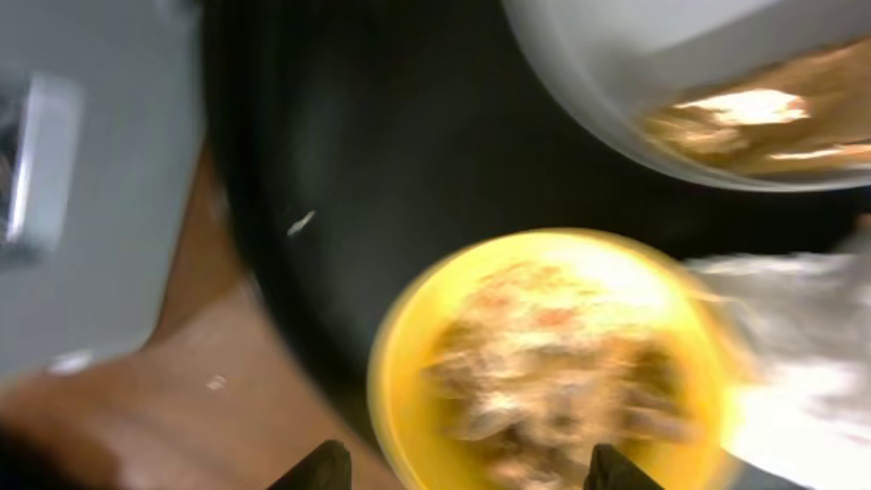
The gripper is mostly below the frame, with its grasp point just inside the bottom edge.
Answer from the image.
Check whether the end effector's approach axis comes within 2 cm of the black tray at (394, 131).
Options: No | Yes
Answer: No
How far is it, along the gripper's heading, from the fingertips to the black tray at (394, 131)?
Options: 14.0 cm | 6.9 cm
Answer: 14.0 cm
